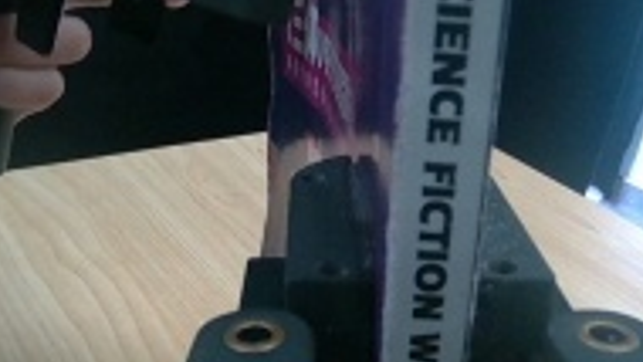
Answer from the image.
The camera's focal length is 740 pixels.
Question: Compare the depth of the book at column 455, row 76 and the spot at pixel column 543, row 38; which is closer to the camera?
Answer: the book at column 455, row 76

